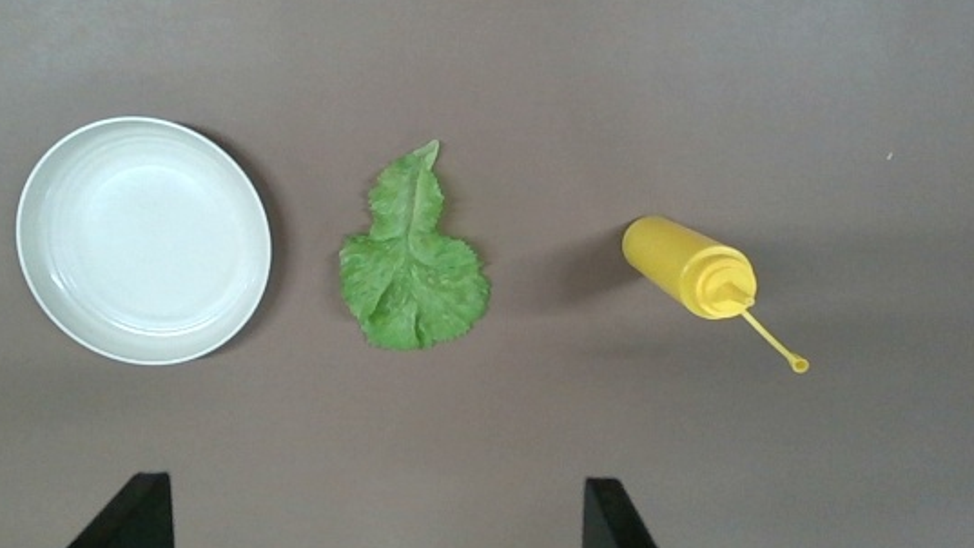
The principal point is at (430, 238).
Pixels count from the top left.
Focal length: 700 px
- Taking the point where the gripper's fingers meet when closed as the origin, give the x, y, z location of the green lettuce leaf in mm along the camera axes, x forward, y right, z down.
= (403, -1, -19)
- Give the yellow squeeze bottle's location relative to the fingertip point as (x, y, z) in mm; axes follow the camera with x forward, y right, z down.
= (267, 176, -40)
